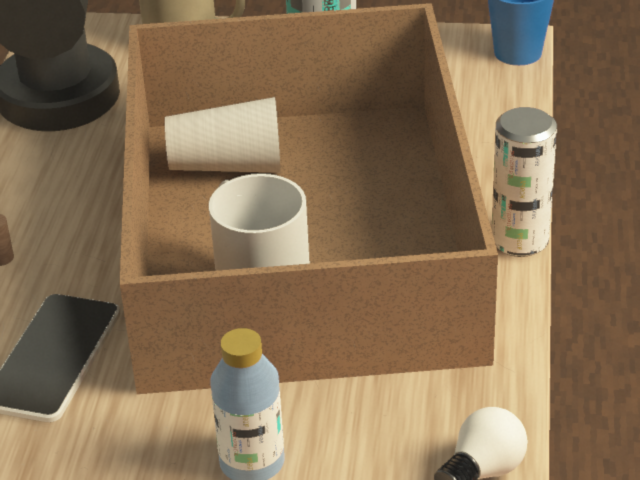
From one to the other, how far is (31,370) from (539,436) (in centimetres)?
42.8

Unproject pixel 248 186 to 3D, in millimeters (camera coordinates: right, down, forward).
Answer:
(-62, -47, 1361)

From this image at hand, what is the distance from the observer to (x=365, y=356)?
51.03 inches

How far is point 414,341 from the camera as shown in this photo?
1290 millimetres

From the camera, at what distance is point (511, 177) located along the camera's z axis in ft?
4.490

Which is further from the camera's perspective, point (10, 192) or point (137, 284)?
point (10, 192)

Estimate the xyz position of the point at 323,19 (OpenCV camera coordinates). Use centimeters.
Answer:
(0.3, -21.8, 154.5)

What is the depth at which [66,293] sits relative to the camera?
1409 mm

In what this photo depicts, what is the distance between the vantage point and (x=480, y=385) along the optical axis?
1.296 m

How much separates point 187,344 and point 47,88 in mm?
449

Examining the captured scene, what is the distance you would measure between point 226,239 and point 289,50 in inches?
12.65

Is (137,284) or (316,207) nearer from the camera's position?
(137,284)

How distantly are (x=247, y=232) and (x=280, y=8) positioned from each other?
179.7cm

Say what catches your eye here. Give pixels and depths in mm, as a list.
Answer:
- bottle (247, 409): 1170 mm
- cup (225, 139): 1490 mm

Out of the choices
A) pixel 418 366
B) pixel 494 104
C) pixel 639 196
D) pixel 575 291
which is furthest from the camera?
pixel 639 196

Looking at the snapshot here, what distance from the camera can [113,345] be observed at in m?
1.352

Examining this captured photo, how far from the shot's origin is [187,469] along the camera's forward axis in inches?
48.58

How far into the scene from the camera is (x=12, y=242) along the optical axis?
1.471 meters
